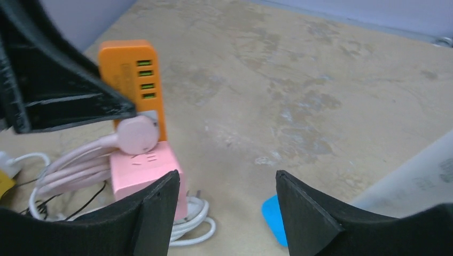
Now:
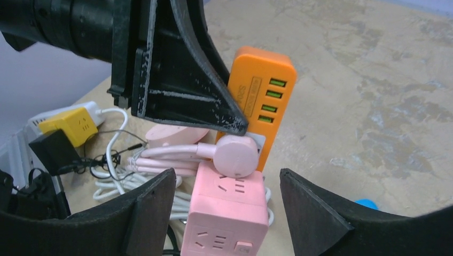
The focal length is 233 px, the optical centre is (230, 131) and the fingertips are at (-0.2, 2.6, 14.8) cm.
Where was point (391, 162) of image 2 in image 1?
[302, 151]
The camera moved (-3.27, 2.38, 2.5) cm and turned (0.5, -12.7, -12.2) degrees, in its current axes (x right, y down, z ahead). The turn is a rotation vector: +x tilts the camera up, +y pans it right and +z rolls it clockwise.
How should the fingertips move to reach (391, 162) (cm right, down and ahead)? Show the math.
Match in image 1: (302, 151)
Lens distortion: small, but the point shifts too little to triangulate reliably
Estimated depth ≈ 29.7 cm
Right of the camera ≈ 20.8 cm
Down from the camera ≈ 4.1 cm
Offset = (right, down, depth) − fingertips = (20.8, 4.1, 29.7) − (-0.2, 2.6, 14.8) = (21.0, 1.5, 14.9) cm
Between the fingers? no
